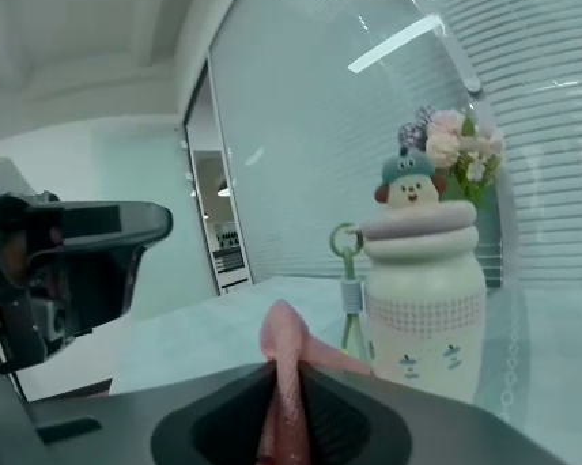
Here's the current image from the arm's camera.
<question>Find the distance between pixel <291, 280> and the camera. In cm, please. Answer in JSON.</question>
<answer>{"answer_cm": 75.1}</answer>
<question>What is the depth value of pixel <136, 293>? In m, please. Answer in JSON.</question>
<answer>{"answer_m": 1.428}</answer>
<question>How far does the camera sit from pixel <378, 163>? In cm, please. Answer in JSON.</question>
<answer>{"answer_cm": 48.6}</answer>
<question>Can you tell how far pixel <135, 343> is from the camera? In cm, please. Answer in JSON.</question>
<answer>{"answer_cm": 35.9}</answer>
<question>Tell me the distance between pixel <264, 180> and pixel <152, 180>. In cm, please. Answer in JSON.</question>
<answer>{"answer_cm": 142.8}</answer>
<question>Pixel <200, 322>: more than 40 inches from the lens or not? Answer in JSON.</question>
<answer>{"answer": false}</answer>
